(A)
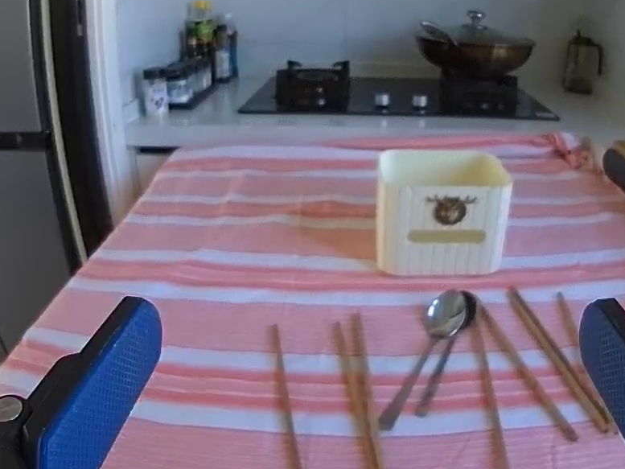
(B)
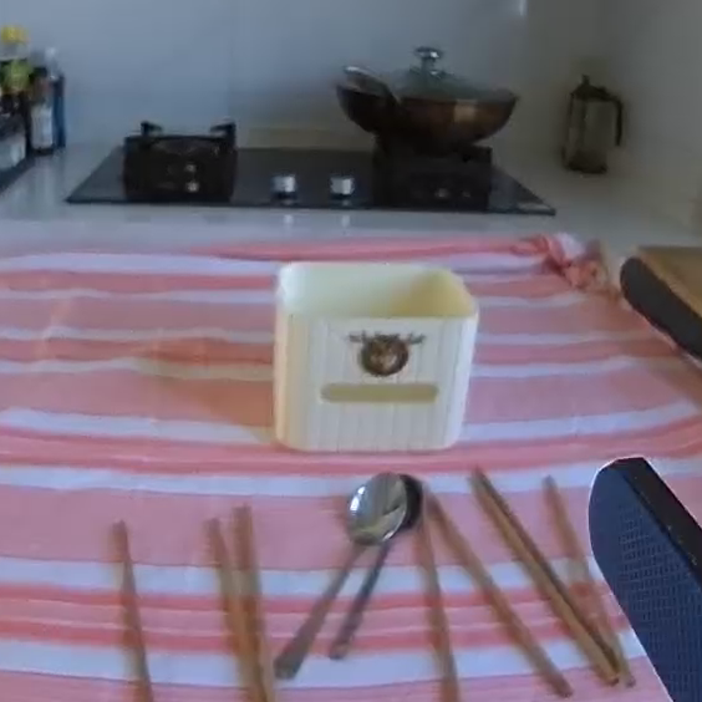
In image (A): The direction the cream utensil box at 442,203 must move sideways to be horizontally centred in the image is left.
